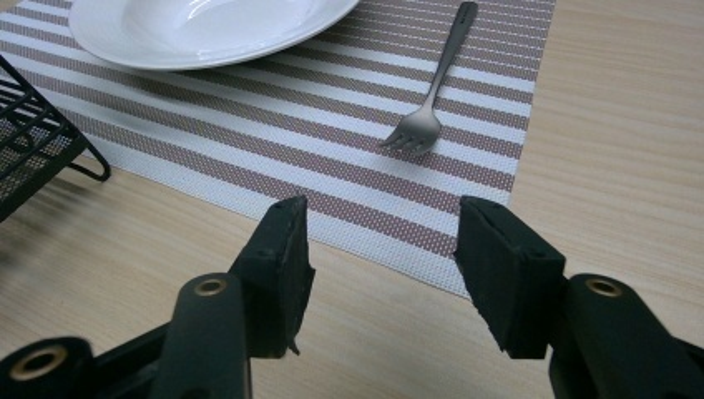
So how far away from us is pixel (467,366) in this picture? ~5.2in
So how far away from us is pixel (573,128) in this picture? ~7.7in
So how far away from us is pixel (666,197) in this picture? ~6.6in
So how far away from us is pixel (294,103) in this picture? ~8.8in
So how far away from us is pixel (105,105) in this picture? ~9.3in
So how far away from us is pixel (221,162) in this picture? ~7.9in
